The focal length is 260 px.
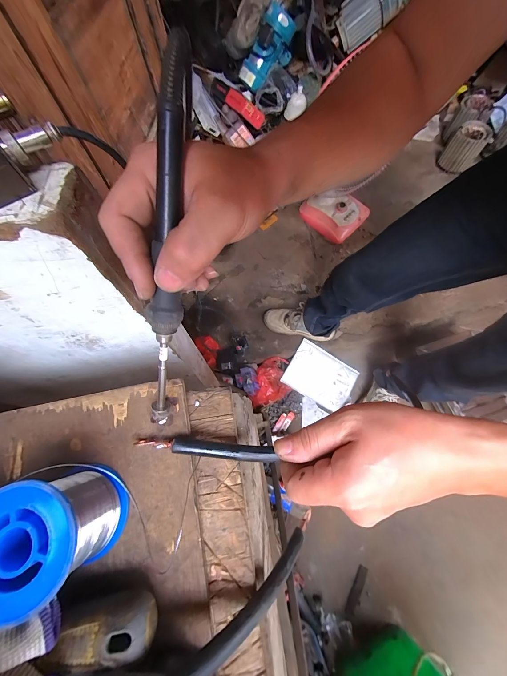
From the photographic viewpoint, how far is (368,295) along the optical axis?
578 millimetres

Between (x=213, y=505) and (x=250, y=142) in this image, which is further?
(x=250, y=142)

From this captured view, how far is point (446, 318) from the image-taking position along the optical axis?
3.612 ft

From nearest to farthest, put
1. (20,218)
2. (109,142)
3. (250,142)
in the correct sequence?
(20,218), (109,142), (250,142)

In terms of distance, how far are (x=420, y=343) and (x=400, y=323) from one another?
117 millimetres

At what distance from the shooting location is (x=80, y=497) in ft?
0.573

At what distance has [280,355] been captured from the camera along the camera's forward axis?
1039 millimetres

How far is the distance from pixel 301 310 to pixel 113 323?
0.790 m

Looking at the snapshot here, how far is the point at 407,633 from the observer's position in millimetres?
775

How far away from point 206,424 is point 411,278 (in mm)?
494

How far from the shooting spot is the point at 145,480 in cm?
20.3

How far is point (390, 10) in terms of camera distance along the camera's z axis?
1129mm

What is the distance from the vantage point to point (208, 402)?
23.2 centimetres

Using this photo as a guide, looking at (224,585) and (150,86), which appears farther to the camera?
(150,86)

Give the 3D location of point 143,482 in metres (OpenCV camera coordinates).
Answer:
(-0.085, 0.112, 0.202)

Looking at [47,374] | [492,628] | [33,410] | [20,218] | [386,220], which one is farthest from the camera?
[386,220]

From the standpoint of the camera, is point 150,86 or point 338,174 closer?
point 338,174

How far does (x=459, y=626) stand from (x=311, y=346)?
972 mm

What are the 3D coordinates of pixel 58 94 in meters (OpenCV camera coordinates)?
(-0.328, -0.411, 0.440)

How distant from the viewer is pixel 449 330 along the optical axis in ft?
3.595

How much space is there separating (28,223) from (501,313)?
1.467 meters

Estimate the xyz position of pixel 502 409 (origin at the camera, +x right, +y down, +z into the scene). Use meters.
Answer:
(0.842, 0.242, 0.884)

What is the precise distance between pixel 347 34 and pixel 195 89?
84.3cm
